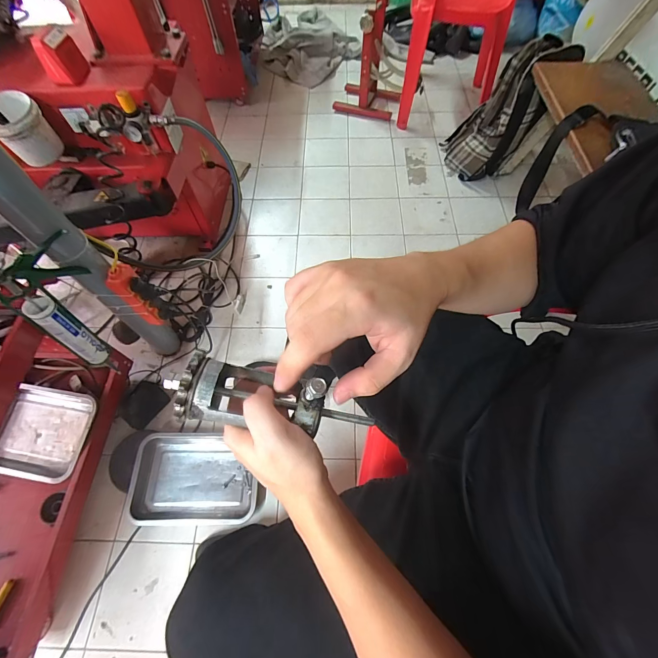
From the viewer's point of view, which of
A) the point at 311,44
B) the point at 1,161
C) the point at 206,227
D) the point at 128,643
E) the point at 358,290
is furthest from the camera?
the point at 311,44

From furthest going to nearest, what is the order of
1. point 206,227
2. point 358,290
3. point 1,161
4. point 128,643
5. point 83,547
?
point 206,227
point 83,547
point 128,643
point 1,161
point 358,290

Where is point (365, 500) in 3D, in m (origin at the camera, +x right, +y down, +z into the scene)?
(0.046, 0.215, 0.404)

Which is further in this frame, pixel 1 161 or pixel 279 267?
pixel 279 267

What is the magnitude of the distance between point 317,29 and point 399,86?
944mm

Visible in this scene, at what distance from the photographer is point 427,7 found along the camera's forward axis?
1312 mm

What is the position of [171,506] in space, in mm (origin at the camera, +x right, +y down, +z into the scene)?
(-406, 459, 824)

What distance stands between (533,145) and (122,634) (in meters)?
2.03

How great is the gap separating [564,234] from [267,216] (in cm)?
118.4

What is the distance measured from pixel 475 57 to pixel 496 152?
4.003 feet

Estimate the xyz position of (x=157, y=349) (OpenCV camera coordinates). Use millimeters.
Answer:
(-549, 65, 1027)

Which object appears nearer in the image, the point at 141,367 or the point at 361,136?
the point at 141,367

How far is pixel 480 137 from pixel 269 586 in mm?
1527

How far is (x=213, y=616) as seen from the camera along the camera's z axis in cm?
31.4

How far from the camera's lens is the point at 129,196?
2.817ft

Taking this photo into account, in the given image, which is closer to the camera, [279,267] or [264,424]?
[264,424]

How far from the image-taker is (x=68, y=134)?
91.1cm

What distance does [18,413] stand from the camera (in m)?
0.88

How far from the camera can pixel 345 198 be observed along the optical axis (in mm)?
1388

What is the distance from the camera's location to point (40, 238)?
59.0 centimetres

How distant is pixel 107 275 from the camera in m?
0.71

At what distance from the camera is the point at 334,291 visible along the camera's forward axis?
0.667 feet

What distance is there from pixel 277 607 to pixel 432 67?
8.032 ft
